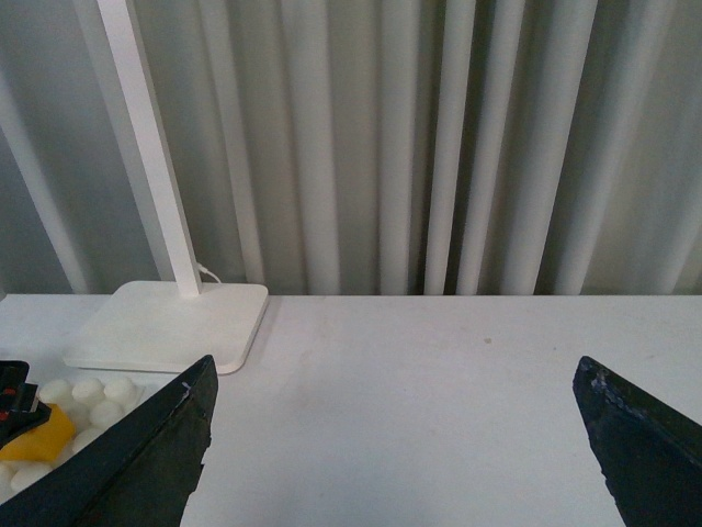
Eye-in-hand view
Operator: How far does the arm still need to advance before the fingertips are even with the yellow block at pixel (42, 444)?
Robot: 15.1 centimeters
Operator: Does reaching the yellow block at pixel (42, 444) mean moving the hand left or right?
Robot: left
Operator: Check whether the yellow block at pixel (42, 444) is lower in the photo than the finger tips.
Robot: yes
